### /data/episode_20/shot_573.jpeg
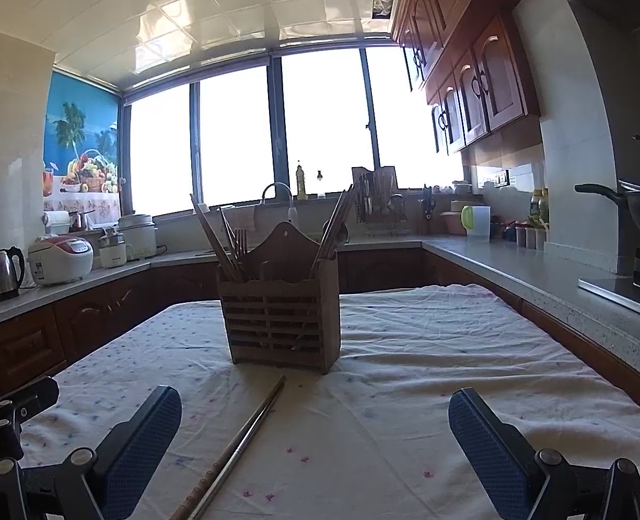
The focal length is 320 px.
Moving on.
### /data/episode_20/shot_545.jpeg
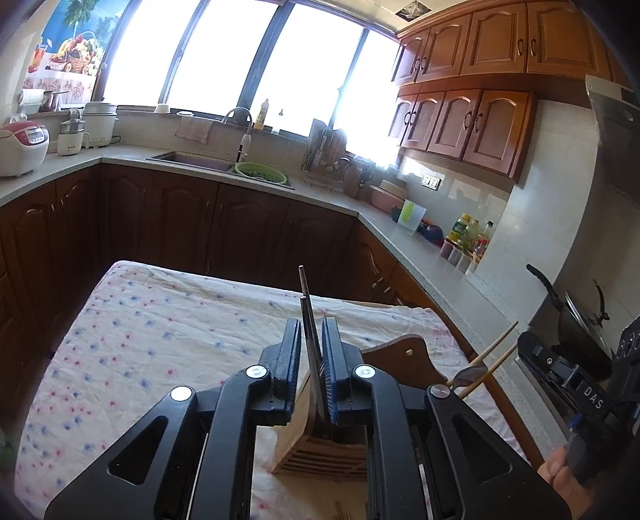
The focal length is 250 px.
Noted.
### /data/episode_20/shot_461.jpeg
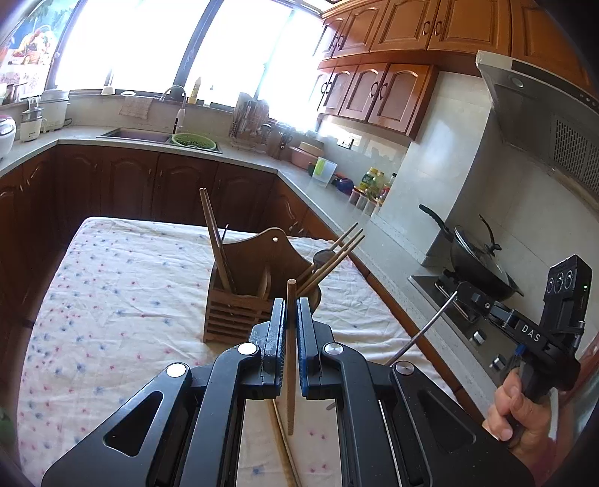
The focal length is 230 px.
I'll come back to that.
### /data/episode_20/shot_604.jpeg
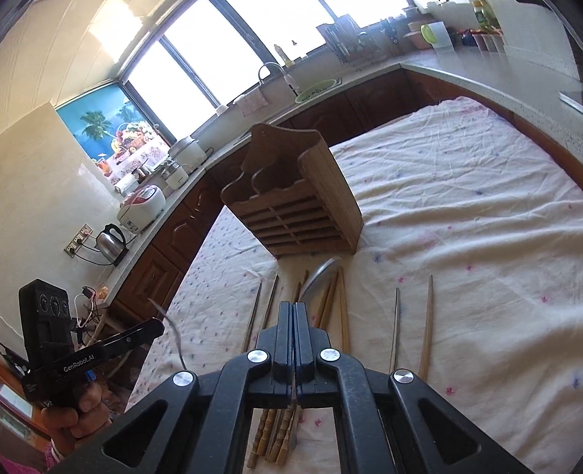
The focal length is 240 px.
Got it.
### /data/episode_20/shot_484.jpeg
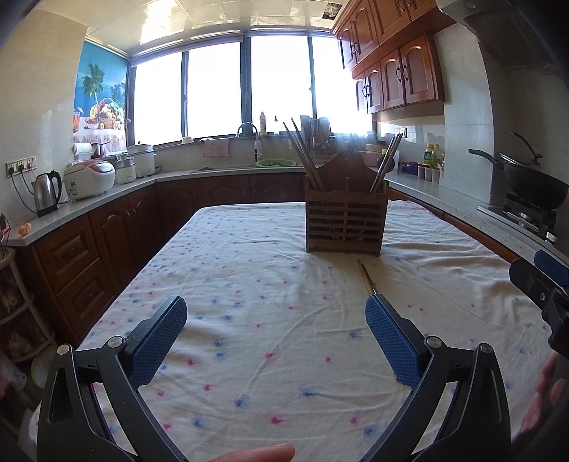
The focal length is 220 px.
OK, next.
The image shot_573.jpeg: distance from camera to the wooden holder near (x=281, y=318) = 39 cm
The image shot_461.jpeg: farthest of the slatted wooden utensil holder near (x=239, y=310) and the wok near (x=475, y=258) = the wok
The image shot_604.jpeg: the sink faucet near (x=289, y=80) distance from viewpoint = 145 cm
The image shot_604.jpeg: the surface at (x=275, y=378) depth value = 7 cm
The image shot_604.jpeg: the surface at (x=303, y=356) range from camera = 8 cm
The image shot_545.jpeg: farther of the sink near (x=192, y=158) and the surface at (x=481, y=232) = the sink near (x=192, y=158)
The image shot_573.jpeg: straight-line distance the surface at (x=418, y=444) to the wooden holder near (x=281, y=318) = 22 cm
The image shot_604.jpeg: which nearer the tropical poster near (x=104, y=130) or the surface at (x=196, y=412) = the surface at (x=196, y=412)
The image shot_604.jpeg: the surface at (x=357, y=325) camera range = 22 cm
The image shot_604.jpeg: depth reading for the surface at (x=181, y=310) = 44 cm
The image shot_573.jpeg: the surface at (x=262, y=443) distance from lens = 25 cm
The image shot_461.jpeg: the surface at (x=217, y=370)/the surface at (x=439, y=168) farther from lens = the surface at (x=439, y=168)
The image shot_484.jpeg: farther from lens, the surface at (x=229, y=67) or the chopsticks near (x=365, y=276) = the surface at (x=229, y=67)
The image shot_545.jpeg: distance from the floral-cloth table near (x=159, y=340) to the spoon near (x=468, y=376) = 38 cm
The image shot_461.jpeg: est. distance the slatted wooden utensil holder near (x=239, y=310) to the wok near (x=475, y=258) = 65 cm
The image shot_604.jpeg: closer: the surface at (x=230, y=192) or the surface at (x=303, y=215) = the surface at (x=303, y=215)
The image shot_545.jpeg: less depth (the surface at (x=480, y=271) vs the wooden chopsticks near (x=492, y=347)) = the wooden chopsticks near (x=492, y=347)
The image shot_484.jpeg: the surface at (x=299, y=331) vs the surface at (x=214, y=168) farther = the surface at (x=214, y=168)
